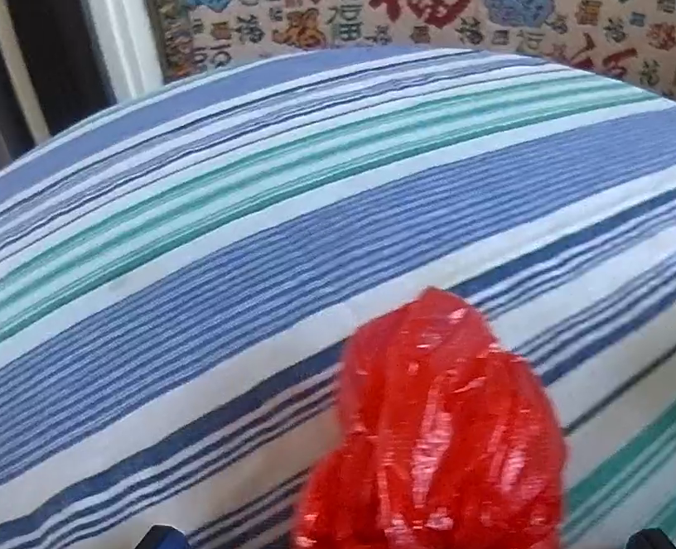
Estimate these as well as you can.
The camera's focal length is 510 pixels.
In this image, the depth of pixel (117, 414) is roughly 0.133 metres.
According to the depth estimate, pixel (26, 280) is 0.190 metres from the camera.
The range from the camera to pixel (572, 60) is 0.553 metres.
